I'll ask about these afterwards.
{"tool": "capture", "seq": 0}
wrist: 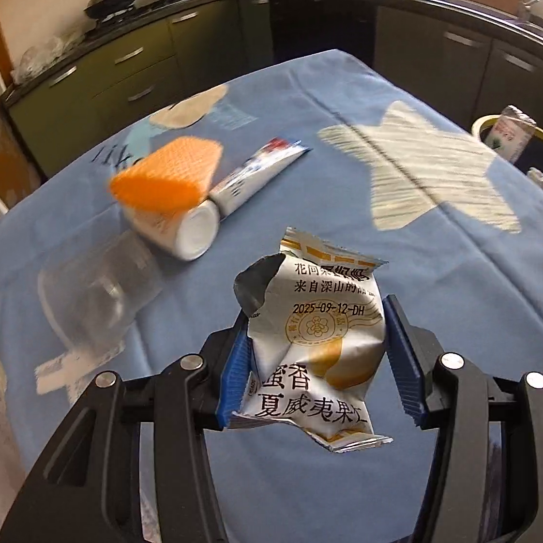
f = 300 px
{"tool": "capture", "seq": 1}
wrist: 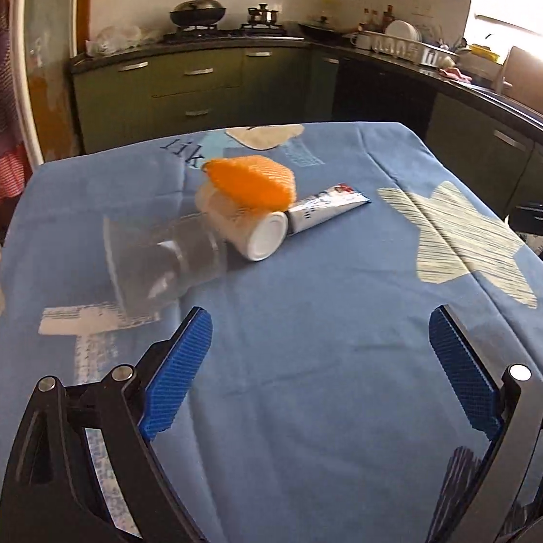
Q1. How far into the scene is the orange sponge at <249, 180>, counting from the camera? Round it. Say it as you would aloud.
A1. twenty centimetres

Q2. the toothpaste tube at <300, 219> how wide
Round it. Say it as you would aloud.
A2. three centimetres

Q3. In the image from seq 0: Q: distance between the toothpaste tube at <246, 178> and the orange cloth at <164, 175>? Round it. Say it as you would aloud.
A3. eight centimetres

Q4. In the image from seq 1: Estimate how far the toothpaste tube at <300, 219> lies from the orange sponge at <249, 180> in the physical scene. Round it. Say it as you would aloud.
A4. seven centimetres

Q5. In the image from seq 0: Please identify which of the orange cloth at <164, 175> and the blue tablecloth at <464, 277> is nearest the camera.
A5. the orange cloth

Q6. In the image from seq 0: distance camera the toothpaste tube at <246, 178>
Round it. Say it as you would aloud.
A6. twenty-four centimetres

